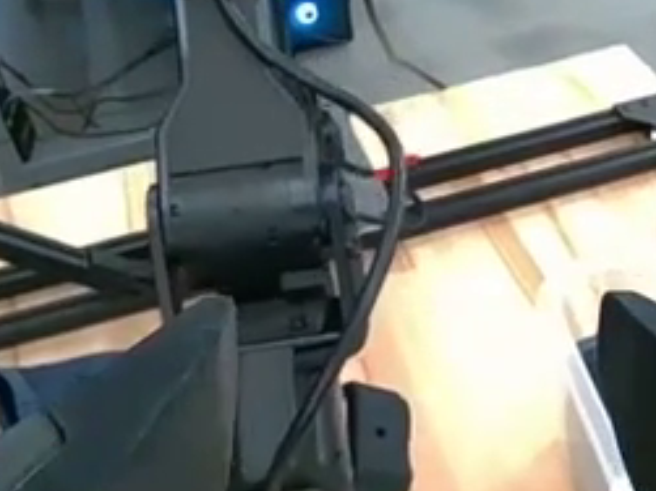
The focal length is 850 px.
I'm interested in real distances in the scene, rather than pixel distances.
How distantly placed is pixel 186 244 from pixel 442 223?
43.9 centimetres

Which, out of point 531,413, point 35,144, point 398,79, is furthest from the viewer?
point 398,79

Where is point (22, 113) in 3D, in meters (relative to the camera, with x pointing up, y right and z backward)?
(0.286, -0.657, -1.837)

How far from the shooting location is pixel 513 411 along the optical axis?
2.017 ft

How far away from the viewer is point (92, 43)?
2296 millimetres

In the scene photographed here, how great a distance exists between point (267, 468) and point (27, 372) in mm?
333

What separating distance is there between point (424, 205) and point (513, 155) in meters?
0.106

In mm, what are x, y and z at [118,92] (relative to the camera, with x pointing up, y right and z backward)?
(382, -518, -2116)

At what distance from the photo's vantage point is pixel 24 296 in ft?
2.387

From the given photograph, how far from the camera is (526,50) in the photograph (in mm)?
2389

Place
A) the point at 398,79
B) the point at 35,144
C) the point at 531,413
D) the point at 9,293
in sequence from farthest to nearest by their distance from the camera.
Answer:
1. the point at 398,79
2. the point at 35,144
3. the point at 9,293
4. the point at 531,413

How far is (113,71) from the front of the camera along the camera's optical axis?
2.202m

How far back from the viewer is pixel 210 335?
9.5 centimetres

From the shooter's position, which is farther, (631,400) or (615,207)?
(615,207)

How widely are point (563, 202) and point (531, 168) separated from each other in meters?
0.048

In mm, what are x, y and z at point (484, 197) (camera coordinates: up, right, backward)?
(43, 139, -745)

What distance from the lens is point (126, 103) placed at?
206.6 centimetres

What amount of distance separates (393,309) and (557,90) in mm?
324

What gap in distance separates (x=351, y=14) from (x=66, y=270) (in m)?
1.958

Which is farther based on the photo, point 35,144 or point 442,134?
point 35,144

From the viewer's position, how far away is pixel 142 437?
0.070 metres

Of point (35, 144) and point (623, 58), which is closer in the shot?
point (623, 58)

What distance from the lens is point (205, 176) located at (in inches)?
13.06
